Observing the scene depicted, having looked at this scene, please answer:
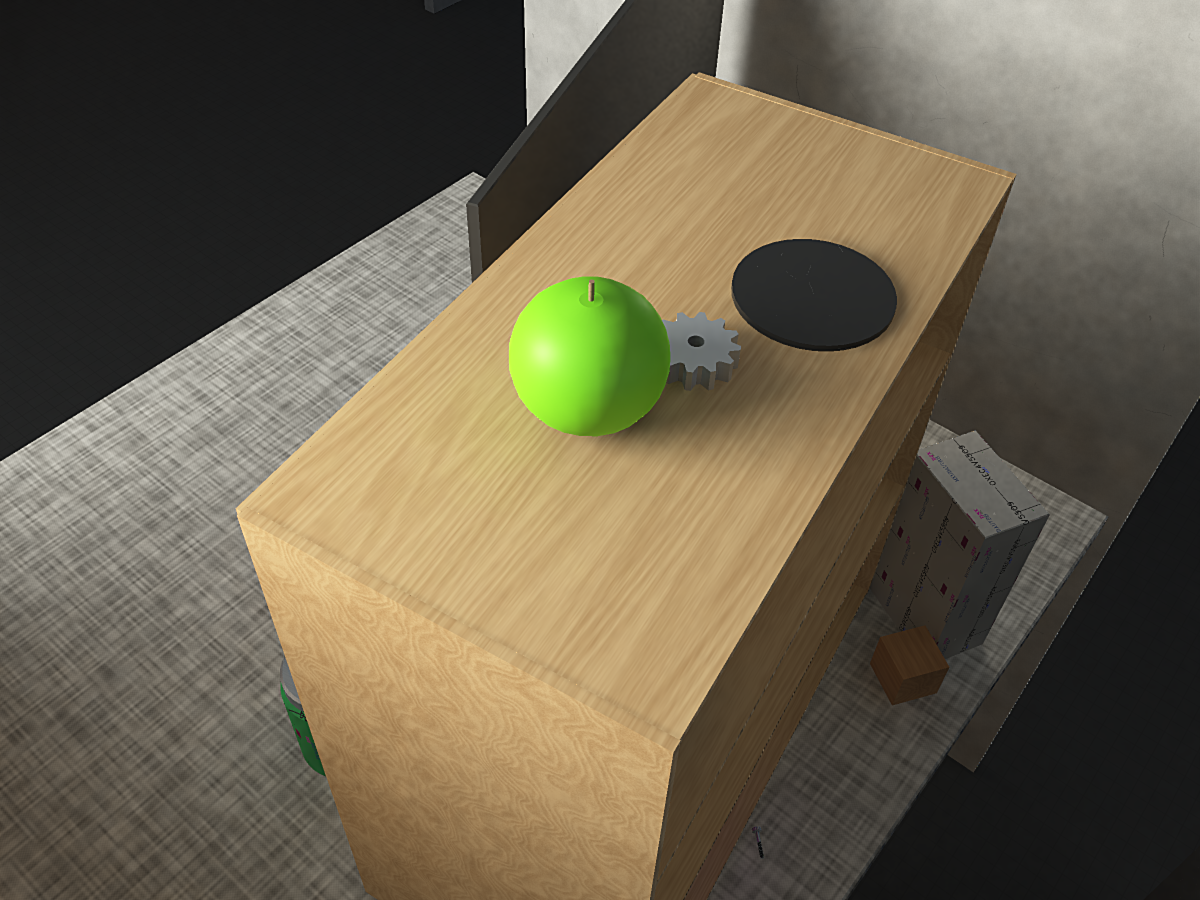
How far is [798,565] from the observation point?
0.66m

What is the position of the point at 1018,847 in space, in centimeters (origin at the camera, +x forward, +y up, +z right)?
(157.3, -55.5, 58.4)

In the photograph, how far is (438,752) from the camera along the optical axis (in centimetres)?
55.2

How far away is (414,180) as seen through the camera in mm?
2589

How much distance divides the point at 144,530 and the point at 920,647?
692 mm

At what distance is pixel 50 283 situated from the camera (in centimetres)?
231.6

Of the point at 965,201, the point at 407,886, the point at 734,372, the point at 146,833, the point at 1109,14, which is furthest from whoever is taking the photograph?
the point at 1109,14

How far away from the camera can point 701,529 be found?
494 mm

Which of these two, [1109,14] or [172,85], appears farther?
[172,85]

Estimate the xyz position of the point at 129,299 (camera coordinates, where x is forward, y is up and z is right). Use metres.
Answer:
(2.290, 0.306, -0.956)

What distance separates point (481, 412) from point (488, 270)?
0.11m

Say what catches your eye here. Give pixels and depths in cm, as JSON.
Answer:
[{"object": "coaster", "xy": [813, 295], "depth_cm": 59.5}, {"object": "box", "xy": [956, 543], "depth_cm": 85.7}]

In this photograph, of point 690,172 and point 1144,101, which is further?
point 1144,101

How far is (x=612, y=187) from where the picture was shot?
662mm

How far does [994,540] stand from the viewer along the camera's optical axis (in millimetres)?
830

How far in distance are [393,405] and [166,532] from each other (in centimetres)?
58.1

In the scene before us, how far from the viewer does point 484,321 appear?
581 millimetres

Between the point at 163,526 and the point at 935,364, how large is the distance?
0.69 metres
